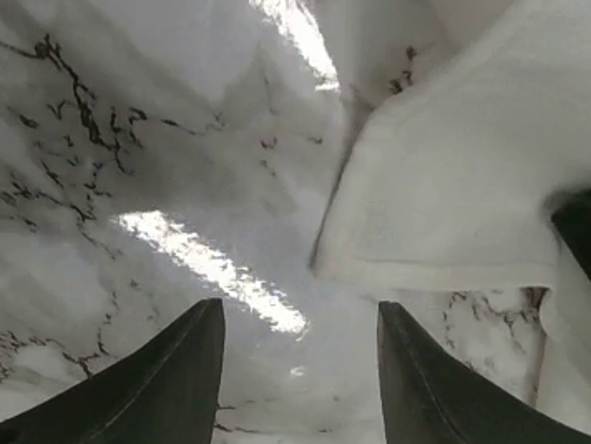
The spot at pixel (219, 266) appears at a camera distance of 18.6 cm.
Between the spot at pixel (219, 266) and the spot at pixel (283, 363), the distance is 4.5 cm.
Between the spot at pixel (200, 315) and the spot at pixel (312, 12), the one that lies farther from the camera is the spot at pixel (312, 12).
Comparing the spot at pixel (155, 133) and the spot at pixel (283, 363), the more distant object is the spot at pixel (283, 363).
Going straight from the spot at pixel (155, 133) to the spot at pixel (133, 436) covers 9.8 cm.
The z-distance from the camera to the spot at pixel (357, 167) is 18.7 cm.
